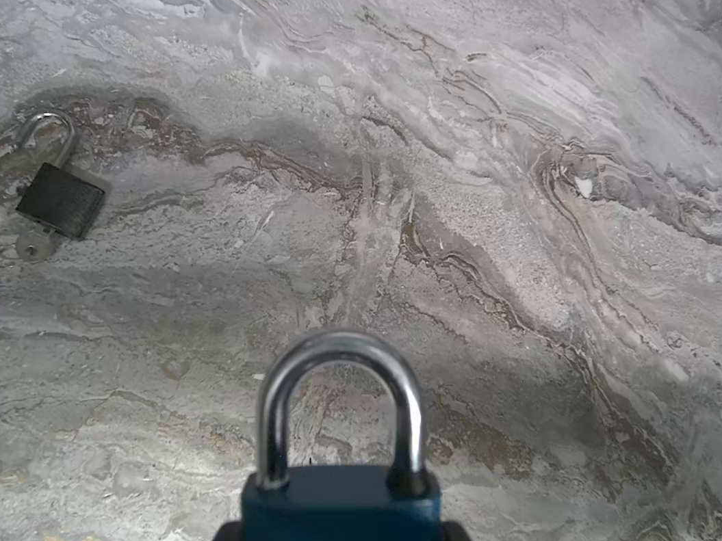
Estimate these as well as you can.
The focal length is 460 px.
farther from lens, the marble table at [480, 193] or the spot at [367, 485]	marble table at [480, 193]
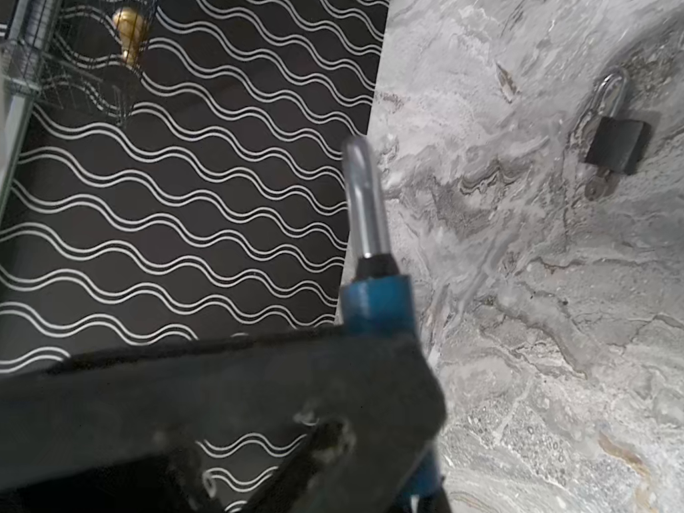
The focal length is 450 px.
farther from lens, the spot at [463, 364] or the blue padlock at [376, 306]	spot at [463, 364]
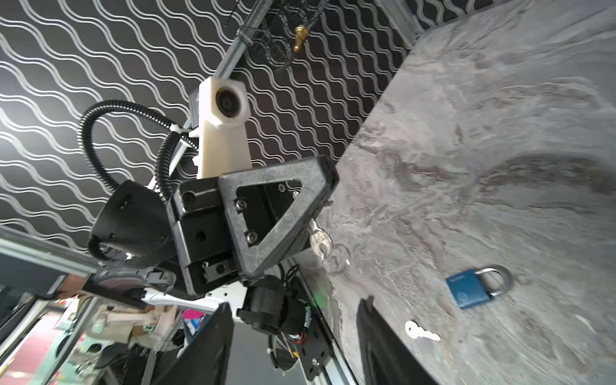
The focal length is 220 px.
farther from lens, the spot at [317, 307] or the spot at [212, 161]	spot at [317, 307]
